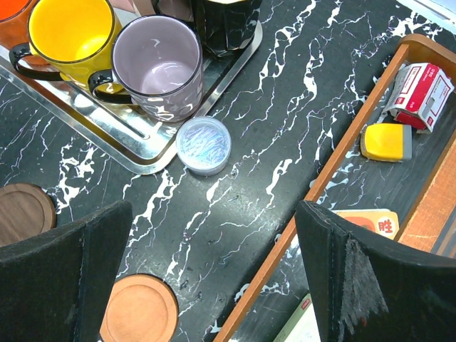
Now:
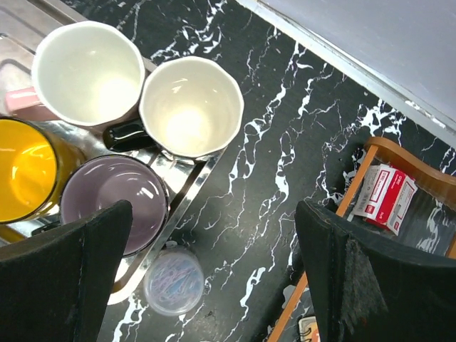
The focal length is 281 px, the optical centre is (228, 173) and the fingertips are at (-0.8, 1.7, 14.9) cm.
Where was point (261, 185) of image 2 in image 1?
[290, 84]
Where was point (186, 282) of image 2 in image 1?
[214, 151]
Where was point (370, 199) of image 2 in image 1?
[400, 92]
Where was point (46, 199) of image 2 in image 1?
[103, 46]
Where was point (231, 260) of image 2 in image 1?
[259, 149]
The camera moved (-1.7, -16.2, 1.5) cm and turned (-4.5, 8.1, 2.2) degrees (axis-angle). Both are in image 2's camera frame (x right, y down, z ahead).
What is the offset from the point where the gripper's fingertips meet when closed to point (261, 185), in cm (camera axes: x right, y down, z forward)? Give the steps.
Match in image 1: (290, 84)
Lens distortion: small
Without the rotation = (290, 84) rotated by (4.5, -8.1, -2.2) degrees = (247, 60)
Disparity in y = 60 - 185 = -125 px
Pixels from centre = 60 - 173 = -113 px
Depth = (focal length × move down - pixels from centre × move ahead) / disparity = (281 × (-16.2) - (-113) × 1.5) / (-125) = (-4552.2 - (-169.5)) / (-125) = -4382.7 / (-125) = 35.1 cm
Right of the camera = (x - centre x) × depth / focal length = (261 - 228) × 35.1 / 281 = 4.1 cm
Down from the camera = (y - centre y) × depth / focal length = (185 - 173) × 35.1 / 281 = 1.5 cm
Offset = (right, down, depth) - fingertips = (4.1, 1.5, 35.1) - (-0.8, 1.7, 14.9) = (4.9, -0.2, 20.2) cm
Between the fingers? no
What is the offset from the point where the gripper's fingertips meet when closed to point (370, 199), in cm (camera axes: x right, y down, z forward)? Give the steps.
Match in image 1: (400, 92)
Lens distortion: small
Without the rotation = (400, 92) rotated by (4.5, -8.1, -2.2) degrees = (350, 69)
Disparity in y = 69 - 199 = -130 px
Pixels from centre = 69 - 173 = -104 px
Depth = (focal length × move down - pixels from centre × move ahead) / disparity = (281 × (-16.2) - (-104) × 1.5) / (-130) = (-4552.2 - (-156)) / (-130) = -4396.2 / (-130) = 33.8 cm
Right of the camera = (x - centre x) × depth / focal length = (370 - 228) × 33.8 / 281 = 17.1 cm
Down from the camera = (y - centre y) × depth / focal length = (199 - 173) × 33.8 / 281 = 3.1 cm
Offset = (right, down, depth) - fingertips = (17.1, 3.1, 33.8) - (-0.8, 1.7, 14.9) = (17.9, 1.4, 18.9) cm
Between the fingers? no
